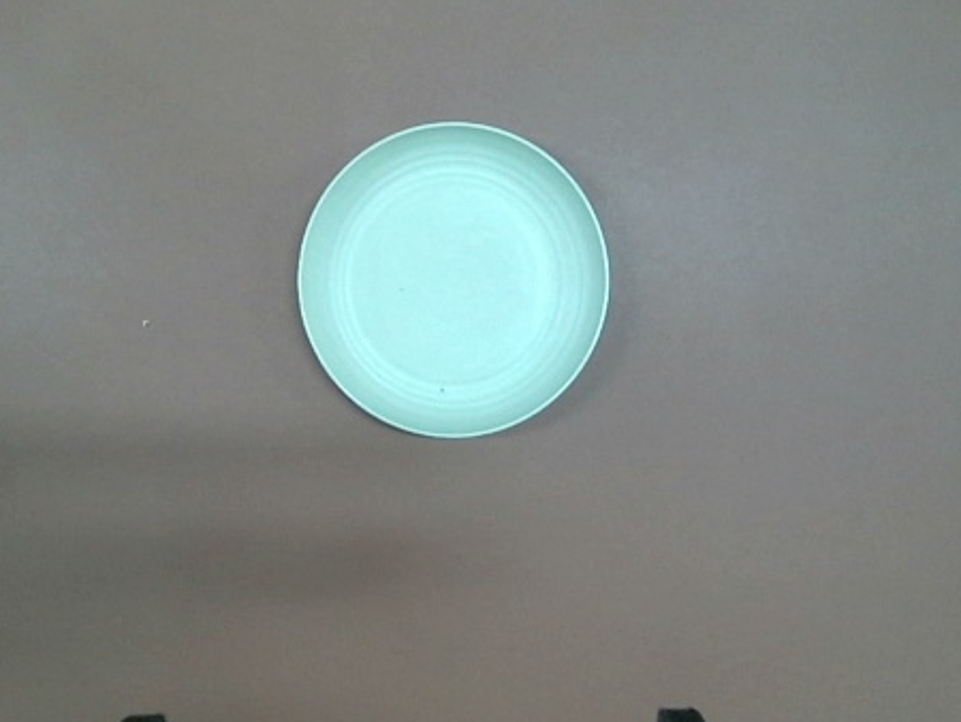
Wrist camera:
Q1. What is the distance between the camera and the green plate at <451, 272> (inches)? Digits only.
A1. 24.2

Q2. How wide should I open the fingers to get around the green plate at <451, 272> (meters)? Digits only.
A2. 0.225

